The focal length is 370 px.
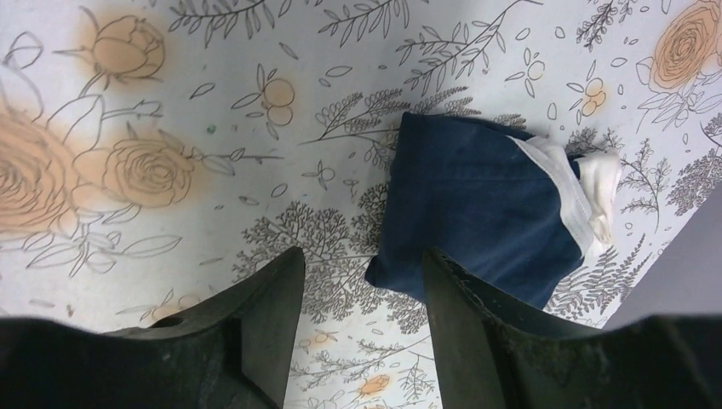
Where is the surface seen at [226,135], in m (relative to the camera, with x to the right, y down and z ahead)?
(-0.048, -0.025, 0.127)

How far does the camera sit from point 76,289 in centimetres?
13.8

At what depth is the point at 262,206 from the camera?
0.15 meters

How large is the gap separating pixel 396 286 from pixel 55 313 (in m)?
0.14

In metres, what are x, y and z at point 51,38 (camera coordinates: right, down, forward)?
(-0.085, -0.046, 0.099)

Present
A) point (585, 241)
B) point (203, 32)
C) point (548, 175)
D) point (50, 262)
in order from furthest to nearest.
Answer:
point (585, 241), point (548, 175), point (50, 262), point (203, 32)

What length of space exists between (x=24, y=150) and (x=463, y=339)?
0.14 metres

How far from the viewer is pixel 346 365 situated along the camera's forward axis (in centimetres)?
21.7

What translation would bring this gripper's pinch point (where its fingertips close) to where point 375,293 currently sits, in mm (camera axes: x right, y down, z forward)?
(7, 26, 43)

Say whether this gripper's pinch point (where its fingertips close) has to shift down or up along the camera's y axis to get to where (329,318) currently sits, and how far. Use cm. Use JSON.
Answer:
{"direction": "down", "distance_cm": 3.9}

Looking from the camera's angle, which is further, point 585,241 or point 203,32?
point 585,241

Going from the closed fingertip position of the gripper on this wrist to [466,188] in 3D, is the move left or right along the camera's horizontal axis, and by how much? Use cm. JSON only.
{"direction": "right", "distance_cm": 4.3}

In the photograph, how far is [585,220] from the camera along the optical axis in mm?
182

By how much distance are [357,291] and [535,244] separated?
0.09m

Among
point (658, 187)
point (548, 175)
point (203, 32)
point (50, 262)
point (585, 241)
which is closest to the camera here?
point (203, 32)

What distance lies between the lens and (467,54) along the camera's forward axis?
14.0 centimetres

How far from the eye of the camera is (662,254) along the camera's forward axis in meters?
0.27

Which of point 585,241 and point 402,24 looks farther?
point 585,241

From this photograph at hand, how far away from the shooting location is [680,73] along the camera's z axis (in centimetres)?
18.1

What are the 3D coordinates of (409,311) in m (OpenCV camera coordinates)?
(0.025, 0.058, 0.209)

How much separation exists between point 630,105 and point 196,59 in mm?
196

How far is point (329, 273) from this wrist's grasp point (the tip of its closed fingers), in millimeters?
33

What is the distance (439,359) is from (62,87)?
5.44 inches

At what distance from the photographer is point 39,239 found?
0.12m

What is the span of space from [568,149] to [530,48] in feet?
0.20

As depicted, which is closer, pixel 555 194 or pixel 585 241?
pixel 555 194

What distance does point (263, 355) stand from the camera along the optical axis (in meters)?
0.09
